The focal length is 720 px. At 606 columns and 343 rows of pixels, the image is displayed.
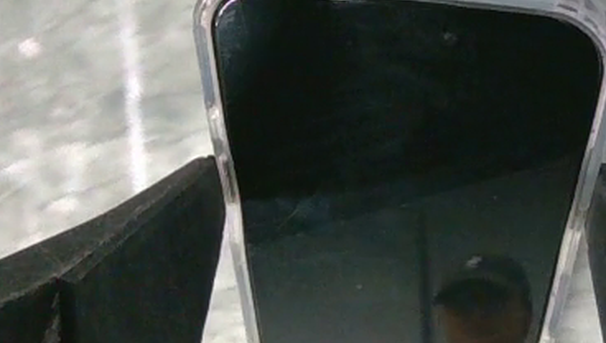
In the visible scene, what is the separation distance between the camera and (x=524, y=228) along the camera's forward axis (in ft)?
0.47

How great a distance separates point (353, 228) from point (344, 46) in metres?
0.04

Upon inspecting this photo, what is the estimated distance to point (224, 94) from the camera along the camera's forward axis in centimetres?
13.6

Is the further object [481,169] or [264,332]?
[264,332]

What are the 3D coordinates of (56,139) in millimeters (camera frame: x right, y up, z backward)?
(-72, 10, -231)

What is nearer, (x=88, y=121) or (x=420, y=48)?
(x=420, y=48)

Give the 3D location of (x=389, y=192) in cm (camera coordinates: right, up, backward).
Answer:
(1.8, -0.4, -14.3)

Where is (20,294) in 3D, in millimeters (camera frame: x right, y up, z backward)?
(-30, -13, -87)

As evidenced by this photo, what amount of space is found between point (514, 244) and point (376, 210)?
30 mm

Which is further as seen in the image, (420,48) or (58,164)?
(58,164)

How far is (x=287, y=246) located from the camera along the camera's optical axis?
16.1 centimetres

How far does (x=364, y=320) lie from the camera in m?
0.17

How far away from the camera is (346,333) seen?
0.18 meters

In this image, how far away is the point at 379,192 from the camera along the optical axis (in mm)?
144

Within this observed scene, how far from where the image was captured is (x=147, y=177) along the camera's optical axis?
0.22 m

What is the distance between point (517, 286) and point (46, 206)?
0.520 ft

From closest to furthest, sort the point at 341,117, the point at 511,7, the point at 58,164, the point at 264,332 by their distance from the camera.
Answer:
1. the point at 511,7
2. the point at 341,117
3. the point at 264,332
4. the point at 58,164

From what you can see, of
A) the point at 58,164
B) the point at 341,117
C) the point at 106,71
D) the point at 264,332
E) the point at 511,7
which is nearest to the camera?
the point at 511,7

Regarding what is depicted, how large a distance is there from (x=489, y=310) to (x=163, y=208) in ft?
0.26

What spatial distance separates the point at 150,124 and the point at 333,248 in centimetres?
7.9

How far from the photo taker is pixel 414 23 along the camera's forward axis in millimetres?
117

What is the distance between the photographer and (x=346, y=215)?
0.15m

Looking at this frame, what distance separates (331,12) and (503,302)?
0.08m
